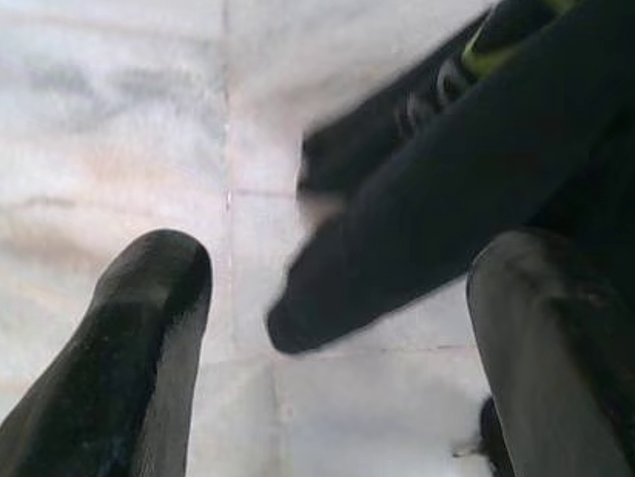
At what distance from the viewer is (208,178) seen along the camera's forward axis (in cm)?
70.0

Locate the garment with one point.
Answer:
(601, 99)

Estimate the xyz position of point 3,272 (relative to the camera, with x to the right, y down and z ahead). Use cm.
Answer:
(-34.6, 3.7, 66.7)

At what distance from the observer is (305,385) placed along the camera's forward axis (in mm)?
664

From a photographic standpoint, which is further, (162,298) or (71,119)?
(71,119)

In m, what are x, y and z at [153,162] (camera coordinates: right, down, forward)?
(-0.187, -0.086, 0.696)

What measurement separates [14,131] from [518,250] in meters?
0.711

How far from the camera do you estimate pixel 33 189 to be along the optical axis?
68.1 centimetres

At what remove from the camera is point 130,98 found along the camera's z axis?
704mm

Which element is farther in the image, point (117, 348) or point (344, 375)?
point (344, 375)

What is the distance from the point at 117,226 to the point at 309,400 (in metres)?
0.284

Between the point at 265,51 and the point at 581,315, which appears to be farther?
the point at 265,51

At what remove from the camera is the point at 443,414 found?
2.197 ft

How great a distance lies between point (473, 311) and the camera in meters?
0.109

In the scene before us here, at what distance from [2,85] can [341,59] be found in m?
0.394

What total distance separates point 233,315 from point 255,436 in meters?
0.130

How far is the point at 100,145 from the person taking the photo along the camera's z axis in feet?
2.277

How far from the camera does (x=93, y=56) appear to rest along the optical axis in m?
0.707
